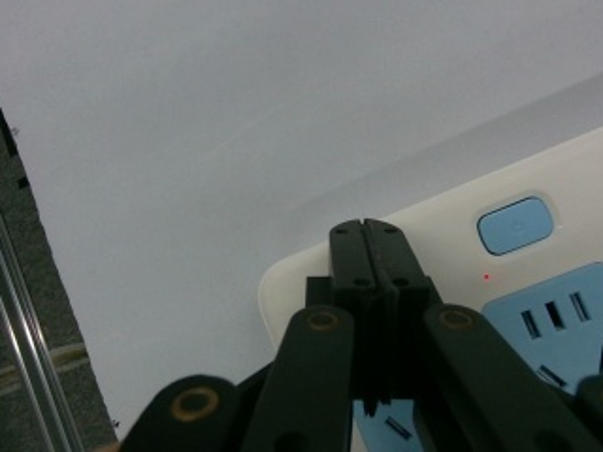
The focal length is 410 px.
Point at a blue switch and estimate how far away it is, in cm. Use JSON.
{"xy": [515, 225], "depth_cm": 10.7}
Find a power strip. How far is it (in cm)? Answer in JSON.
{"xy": [590, 245], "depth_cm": 10.4}
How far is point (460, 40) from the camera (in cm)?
13.9
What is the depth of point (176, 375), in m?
0.155
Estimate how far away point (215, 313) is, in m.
0.152
